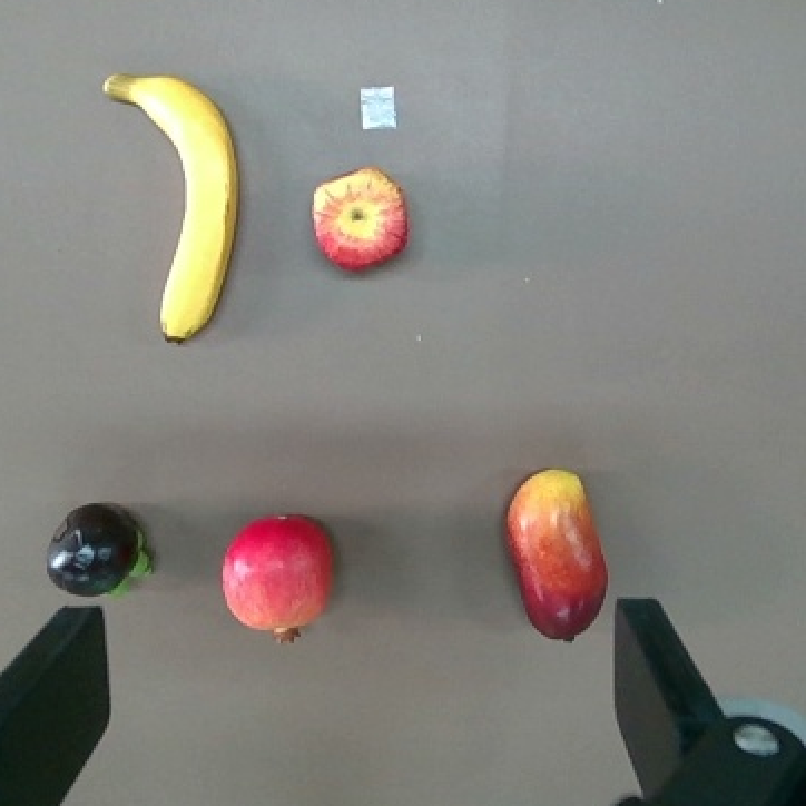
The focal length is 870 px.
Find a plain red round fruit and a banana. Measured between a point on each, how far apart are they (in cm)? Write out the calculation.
Plain red round fruit: at (277, 571), depth ≈ 58.0 cm
Banana: at (188, 119), depth ≈ 58.8 cm
Difference in the image plane ≈ 31.2 cm
Depth difference = 58.8 - 58.0 = 0.8 cm
Total distance = √(difference in the image plane² + depth difference²) = √(31.2² + 0.8²) = 31.2 cm
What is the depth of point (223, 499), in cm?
64.2
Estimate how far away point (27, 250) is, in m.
0.623
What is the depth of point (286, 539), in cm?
59.2
